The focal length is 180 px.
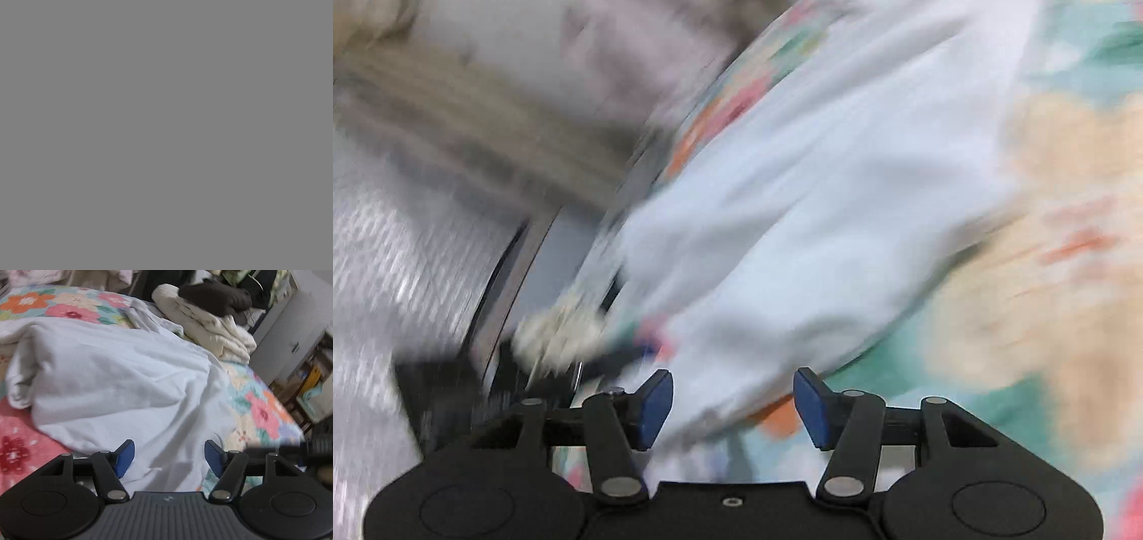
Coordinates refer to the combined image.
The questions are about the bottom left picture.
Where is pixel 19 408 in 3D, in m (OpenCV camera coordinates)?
(-0.167, 0.005, 0.152)

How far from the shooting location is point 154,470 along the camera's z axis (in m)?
0.202

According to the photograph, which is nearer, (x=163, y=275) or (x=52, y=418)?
(x=52, y=418)

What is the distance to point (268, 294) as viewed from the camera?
112.7cm

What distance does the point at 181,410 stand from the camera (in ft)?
0.994

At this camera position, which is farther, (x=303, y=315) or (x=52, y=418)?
(x=303, y=315)

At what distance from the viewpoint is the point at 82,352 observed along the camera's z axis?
6.93 inches

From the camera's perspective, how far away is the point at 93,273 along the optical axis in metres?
0.686

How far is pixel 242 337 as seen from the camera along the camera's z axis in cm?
58.3

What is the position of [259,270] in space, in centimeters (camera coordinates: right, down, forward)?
(73.7, -106.8, 97.4)

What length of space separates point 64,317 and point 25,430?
30.5 centimetres

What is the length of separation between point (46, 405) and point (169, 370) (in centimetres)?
26.7

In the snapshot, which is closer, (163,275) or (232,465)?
(232,465)

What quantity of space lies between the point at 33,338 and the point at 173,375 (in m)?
0.276

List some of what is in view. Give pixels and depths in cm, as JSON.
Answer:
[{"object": "white garment", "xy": [117, 388], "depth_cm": 21.2}, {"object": "bedspread", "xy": [17, 445], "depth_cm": 13.8}]

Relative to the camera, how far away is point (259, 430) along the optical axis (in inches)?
15.72

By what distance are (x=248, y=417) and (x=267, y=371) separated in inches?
109.07

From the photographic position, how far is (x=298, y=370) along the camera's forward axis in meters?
2.270
